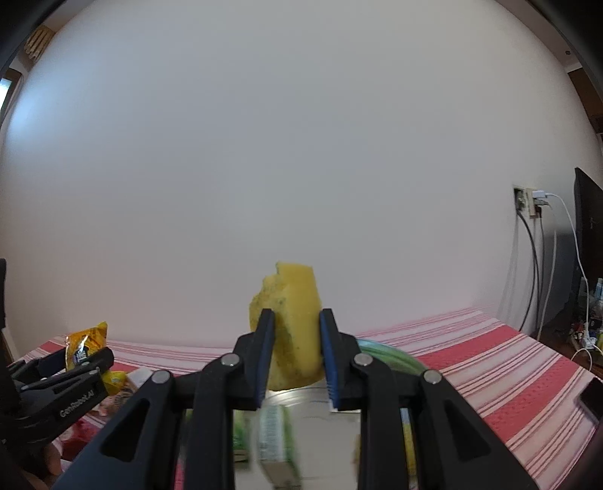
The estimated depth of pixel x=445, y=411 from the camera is 48 millimetres.
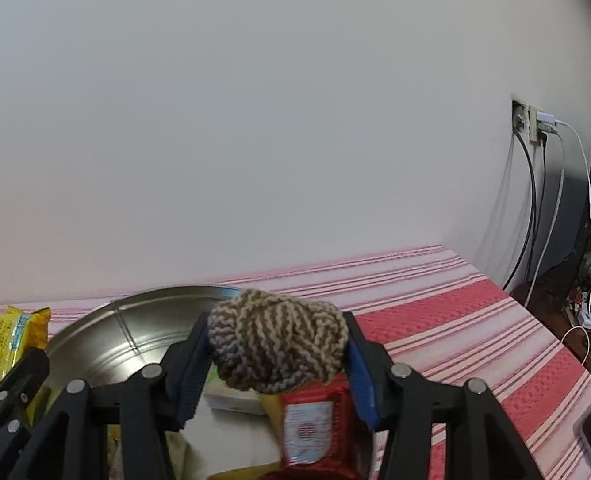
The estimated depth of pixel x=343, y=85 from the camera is 319 millimetres.
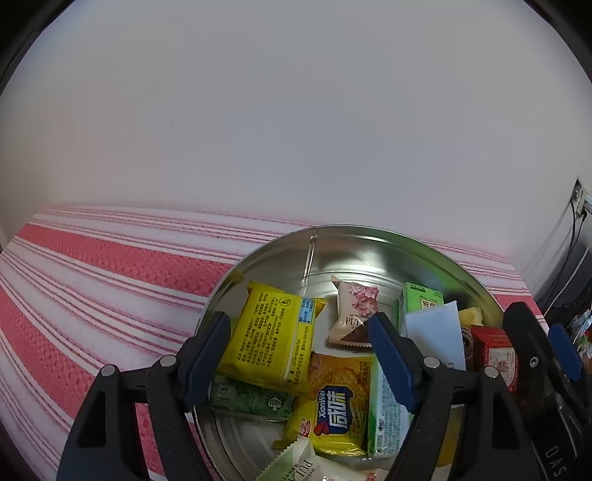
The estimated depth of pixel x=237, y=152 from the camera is 264 millimetres.
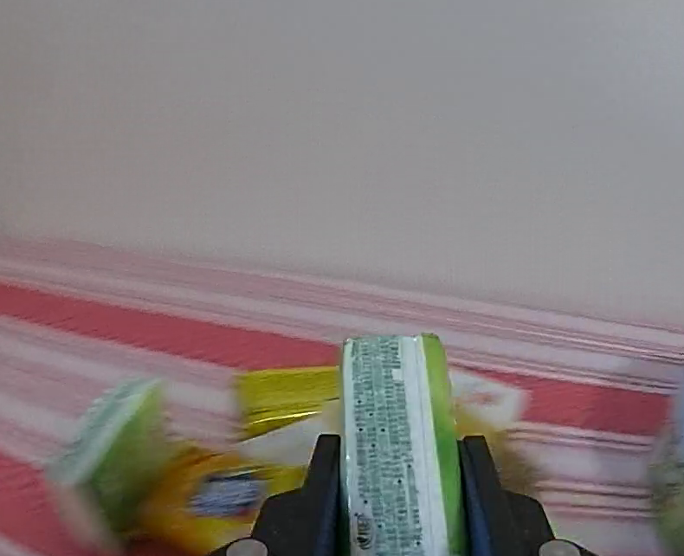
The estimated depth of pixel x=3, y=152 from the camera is 458 millimetres.
